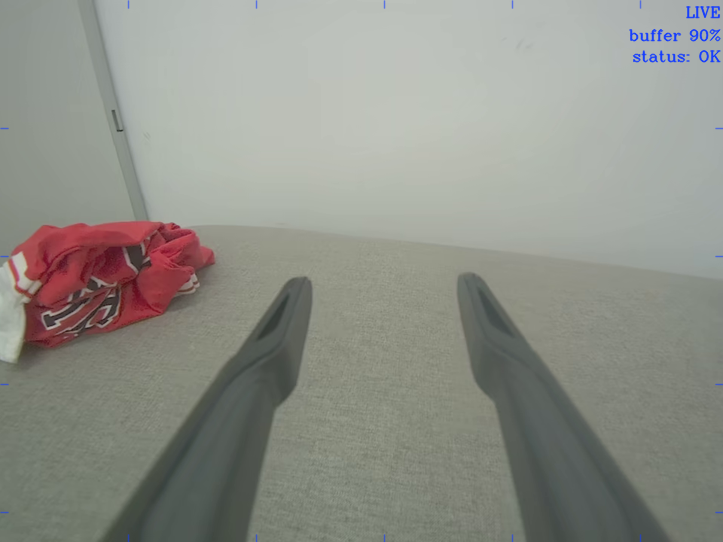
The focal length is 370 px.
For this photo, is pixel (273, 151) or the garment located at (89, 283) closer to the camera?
garment located at (89, 283)
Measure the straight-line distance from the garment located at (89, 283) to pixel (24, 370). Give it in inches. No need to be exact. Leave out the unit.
3
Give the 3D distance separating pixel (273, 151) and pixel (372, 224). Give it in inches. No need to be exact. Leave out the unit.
8
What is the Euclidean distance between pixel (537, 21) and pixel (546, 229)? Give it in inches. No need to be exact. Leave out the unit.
13
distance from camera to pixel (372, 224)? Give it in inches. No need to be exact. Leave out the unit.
27
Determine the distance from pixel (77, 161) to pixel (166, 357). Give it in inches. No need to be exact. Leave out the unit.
20
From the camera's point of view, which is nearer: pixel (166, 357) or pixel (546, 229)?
pixel (166, 357)
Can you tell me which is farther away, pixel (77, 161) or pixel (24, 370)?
pixel (77, 161)
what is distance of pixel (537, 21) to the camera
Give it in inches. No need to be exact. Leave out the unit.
19
